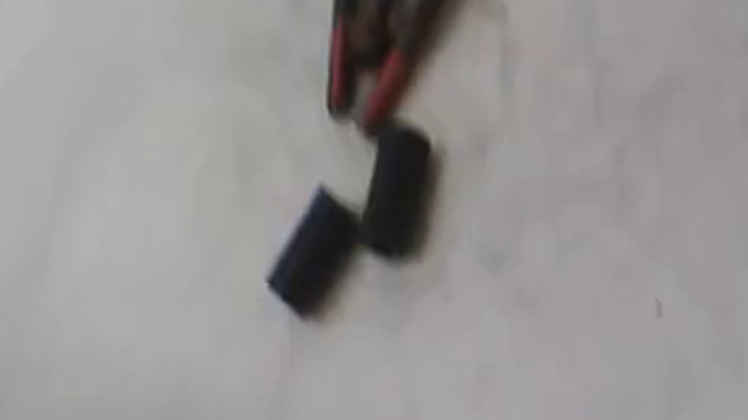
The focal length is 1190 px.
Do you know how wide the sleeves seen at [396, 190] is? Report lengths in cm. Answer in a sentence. To grasp the sleeves seen at [396, 190], the gripper must open about 1.7 centimeters.
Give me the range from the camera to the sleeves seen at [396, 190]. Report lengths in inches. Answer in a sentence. The camera sees the sleeves seen at [396, 190] at a depth of 13.6 inches.
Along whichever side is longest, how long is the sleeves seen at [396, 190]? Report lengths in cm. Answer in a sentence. The estimated length of the sleeves seen at [396, 190] is 3.8 centimeters.
